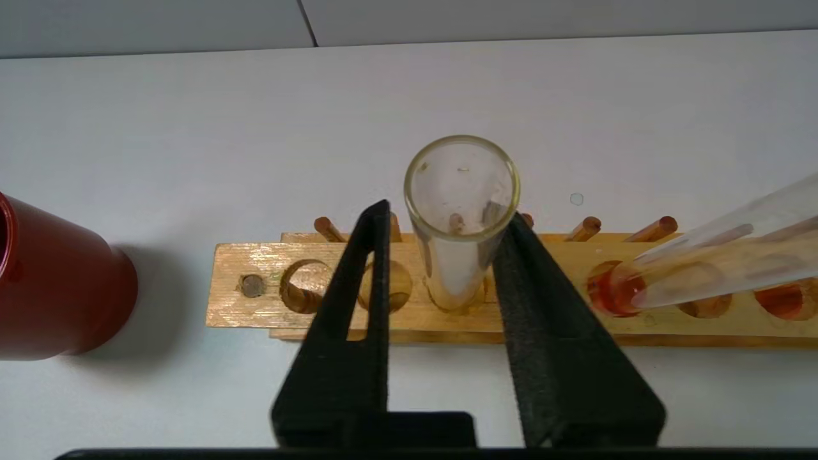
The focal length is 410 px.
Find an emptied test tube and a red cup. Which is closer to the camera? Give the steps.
Emptied test tube: pixel (751, 251), depth ≈ 9.2 cm
Red cup: pixel (66, 275), depth ≈ 20.8 cm
Comparison: 9.2 < 20.8
Closer to the camera: emptied test tube
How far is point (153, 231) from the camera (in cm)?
28.1
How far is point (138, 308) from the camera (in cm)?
26.3
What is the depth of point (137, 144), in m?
0.307
